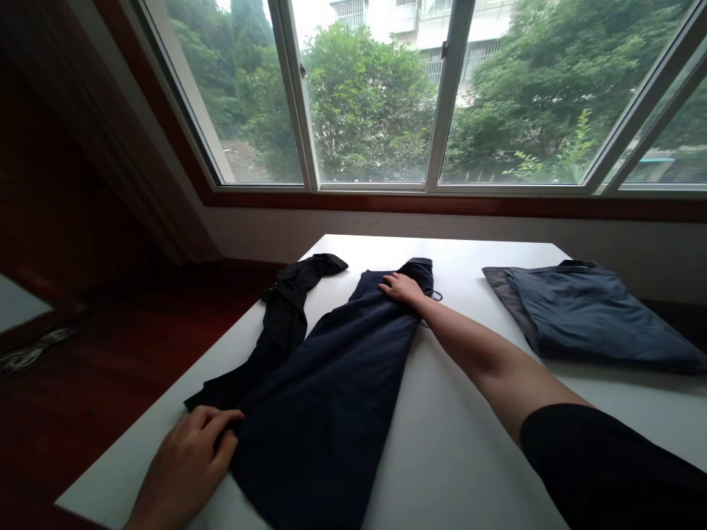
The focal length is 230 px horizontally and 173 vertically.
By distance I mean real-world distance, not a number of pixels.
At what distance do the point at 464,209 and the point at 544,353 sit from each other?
1.28m

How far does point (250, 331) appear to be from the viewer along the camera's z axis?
0.51 m

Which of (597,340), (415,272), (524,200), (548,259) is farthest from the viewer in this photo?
(524,200)

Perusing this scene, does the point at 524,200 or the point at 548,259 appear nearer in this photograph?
the point at 548,259

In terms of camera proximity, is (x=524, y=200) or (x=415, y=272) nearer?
(x=415, y=272)

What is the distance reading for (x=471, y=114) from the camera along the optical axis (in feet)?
23.52

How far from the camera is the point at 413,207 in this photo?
1.50 m

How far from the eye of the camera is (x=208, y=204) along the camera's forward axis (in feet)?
5.59

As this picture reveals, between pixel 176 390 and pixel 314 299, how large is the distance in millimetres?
345

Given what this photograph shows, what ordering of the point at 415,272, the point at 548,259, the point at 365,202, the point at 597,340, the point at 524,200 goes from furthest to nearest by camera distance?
1. the point at 365,202
2. the point at 524,200
3. the point at 548,259
4. the point at 415,272
5. the point at 597,340

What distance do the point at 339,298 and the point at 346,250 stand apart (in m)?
0.34

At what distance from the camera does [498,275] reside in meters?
0.64

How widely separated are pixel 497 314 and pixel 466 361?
288 mm

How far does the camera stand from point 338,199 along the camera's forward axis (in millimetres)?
1553

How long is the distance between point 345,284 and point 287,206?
1269 mm

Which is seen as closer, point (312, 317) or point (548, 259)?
point (312, 317)

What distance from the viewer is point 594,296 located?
1.750 feet

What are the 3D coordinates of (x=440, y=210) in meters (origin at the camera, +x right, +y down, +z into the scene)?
(0.567, -0.467, 1.488)

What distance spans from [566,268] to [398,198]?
3.417 feet

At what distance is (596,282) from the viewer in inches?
22.21

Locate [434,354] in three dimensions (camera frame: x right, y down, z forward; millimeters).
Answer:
(157, 230, 447)

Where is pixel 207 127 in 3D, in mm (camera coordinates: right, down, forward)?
(-930, -1160, 1442)

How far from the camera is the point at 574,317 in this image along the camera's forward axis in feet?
1.57
